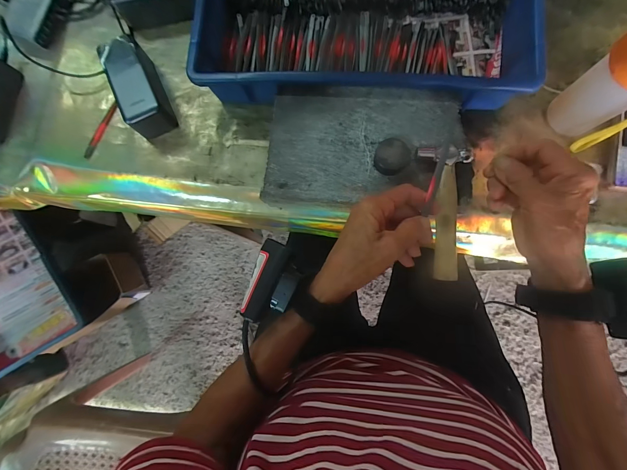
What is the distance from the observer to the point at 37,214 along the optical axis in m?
0.707

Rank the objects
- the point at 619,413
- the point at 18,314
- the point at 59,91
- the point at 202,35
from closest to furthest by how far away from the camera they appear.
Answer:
the point at 619,413, the point at 202,35, the point at 59,91, the point at 18,314

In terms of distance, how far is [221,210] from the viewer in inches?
17.06

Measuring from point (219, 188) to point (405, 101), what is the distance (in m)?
0.272

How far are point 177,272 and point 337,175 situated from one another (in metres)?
0.778

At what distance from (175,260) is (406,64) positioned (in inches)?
33.43

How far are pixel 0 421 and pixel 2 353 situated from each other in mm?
221

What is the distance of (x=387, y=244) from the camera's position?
0.236m

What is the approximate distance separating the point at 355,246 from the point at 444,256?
135 mm

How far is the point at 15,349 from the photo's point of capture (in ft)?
2.522

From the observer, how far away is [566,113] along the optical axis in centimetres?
37.4

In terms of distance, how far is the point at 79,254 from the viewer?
0.848 metres

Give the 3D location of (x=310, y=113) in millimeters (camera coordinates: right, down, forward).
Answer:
(-3, -151, 363)

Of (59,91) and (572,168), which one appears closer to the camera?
(572,168)

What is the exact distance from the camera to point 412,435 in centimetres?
22.2

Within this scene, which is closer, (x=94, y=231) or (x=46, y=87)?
(x=46, y=87)

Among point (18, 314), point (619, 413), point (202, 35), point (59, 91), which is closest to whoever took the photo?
point (619, 413)

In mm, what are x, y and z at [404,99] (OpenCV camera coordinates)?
(111, -167, 360)

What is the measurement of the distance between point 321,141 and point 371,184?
0.266 ft

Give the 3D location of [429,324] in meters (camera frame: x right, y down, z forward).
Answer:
(0.185, 0.142, 0.468)

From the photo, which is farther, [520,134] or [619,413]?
[520,134]

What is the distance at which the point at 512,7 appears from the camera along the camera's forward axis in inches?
15.03

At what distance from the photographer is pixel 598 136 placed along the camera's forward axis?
0.352 meters
